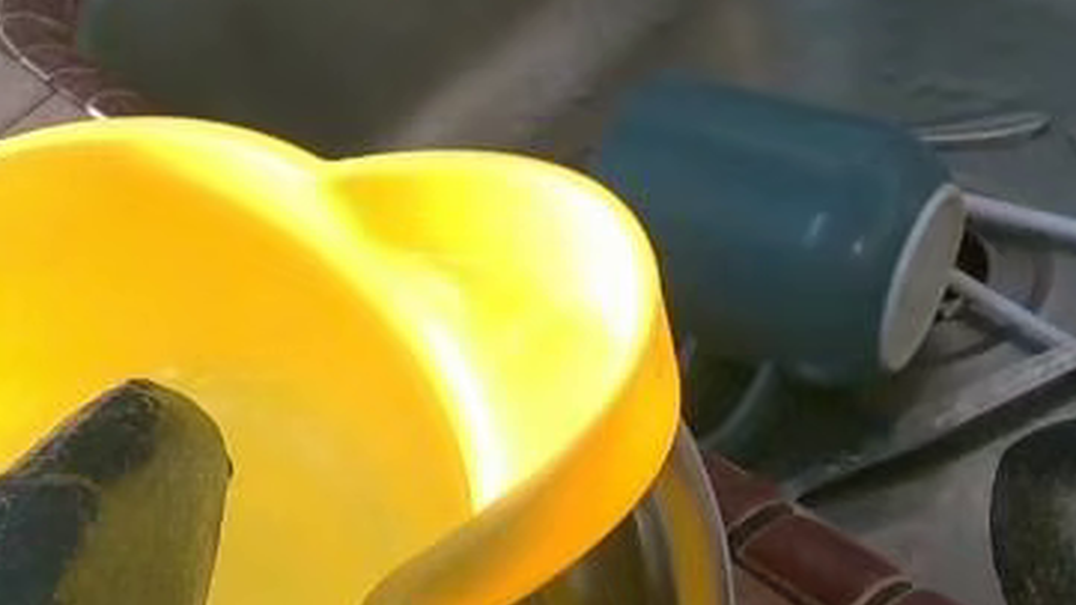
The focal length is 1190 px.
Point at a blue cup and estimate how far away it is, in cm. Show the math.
Pixel: (788, 236)
Endpoints: (731, 358), (801, 105)
Apparent size = √((801 - 731)² + (358 - 105)²) = 263 px
Real size ≈ 7.5 cm
Distance = focal length · real size / apparent size = 1190 · 7.5 / 263 = 33.9 cm
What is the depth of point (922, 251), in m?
0.32
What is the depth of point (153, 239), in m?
0.15
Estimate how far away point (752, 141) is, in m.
0.33
